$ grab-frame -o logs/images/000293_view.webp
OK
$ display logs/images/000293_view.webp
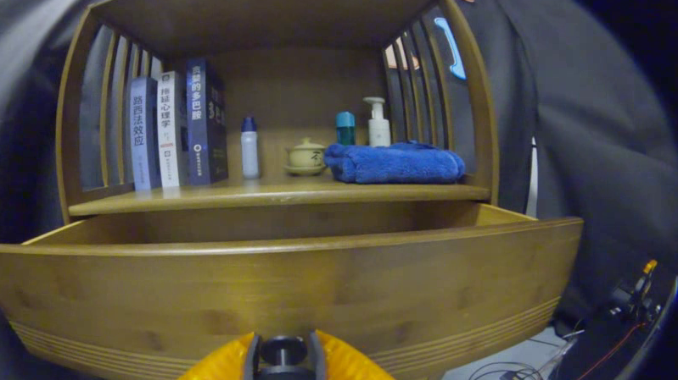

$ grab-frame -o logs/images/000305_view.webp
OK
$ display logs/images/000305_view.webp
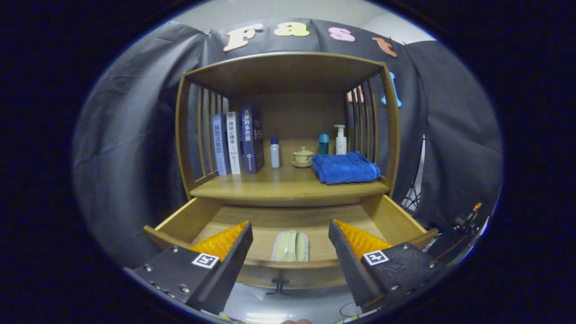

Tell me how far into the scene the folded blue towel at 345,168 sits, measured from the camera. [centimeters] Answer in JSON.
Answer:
{"answer_cm": 36.9}
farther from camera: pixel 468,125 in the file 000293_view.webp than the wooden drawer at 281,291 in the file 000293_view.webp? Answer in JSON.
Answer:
{"answer": true}
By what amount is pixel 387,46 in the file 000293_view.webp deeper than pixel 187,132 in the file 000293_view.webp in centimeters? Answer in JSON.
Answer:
{"answer_cm": 16.8}
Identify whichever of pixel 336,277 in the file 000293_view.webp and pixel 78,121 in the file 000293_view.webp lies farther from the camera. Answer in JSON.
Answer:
{"answer": "pixel 78,121 in the file 000293_view.webp"}
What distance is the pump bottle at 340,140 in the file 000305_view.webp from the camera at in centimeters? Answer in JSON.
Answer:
{"answer_cm": 54.5}
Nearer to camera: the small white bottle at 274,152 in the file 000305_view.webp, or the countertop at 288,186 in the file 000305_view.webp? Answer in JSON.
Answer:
{"answer": "countertop"}
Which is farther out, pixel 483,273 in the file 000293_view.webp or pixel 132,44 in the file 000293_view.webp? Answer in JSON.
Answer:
{"answer": "pixel 132,44 in the file 000293_view.webp"}
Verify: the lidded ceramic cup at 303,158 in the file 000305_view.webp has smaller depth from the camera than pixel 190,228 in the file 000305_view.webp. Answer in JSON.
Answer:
{"answer": false}
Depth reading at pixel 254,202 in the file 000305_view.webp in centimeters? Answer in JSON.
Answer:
{"answer_cm": 46.5}
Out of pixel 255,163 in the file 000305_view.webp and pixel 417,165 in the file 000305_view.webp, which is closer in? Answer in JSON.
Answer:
{"answer": "pixel 255,163 in the file 000305_view.webp"}
